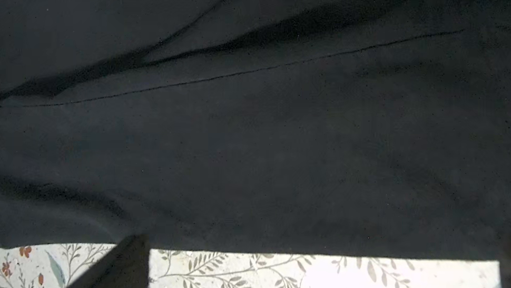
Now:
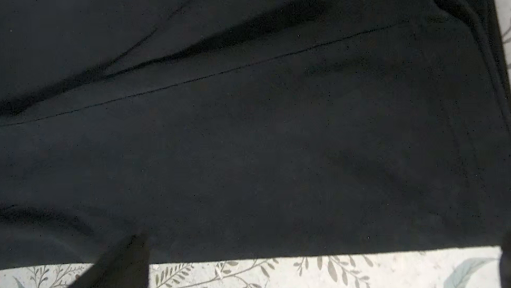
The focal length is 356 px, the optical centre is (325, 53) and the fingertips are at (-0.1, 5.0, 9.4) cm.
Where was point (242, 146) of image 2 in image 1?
[286, 142]
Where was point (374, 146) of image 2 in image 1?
[427, 153]
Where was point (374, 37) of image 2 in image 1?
[437, 41]
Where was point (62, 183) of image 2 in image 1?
[97, 166]
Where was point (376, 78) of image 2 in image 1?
[435, 83]
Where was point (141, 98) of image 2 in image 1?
[183, 88]
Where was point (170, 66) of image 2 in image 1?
[214, 57]
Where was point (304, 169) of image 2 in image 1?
[350, 170]
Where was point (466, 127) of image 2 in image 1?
out of view
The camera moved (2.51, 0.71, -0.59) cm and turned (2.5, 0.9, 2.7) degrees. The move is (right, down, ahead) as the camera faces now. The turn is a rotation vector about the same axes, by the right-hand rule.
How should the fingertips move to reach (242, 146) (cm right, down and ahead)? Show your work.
Same point in image 1: (286, 142)
Lens distortion: small
With the camera's turn undone = (286, 142) rotated by (-2.5, -0.9, -2.7) degrees = (284, 161)
Disparity in x = 284 - 242 = 42 px
Pixels from centre = 284 - 325 = -41 px
Depth = (focal length × move right - pixels from centre × move ahead) / disparity = (356 × 2.51 - (-41) × (-0.59)) / 42 = (893.56 - 24.19) / 42 = 869.37 / 42 = 20.7 cm
Right of the camera ≈ -4.8 cm
Down from the camera ≈ 5.1 cm
Offset = (right, down, depth) - fingertips = (-4.8, 5.1, 20.7) - (-0.1, 5.0, 9.4) = (-4.7, 0.1, 11.3) cm
Between the fingers? no
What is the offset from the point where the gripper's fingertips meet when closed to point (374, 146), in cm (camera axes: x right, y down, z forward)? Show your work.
Same point in image 1: (427, 153)
Lens distortion: small
With the camera's turn undone = (427, 153) rotated by (-2.5, -0.9, -2.7) degrees = (427, 165)
Disparity in x = 427 - 374 = 53 px
Pixels from centre = 427 - 325 = 102 px
Depth = (focal length × move right - pixels from centre × move ahead) / disparity = (356 × 2.51 - 102 × (-0.59)) / 53 = (893.56 - (-60.18)) / 53 = 953.74 / 53 = 18.0 cm
Right of the camera ≈ 2.5 cm
Down from the camera ≈ 4.4 cm
Offset = (right, down, depth) - fingertips = (2.5, 4.4, 18.0) - (-0.1, 5.0, 9.4) = (2.6, -0.6, 8.6) cm
Between the fingers? no
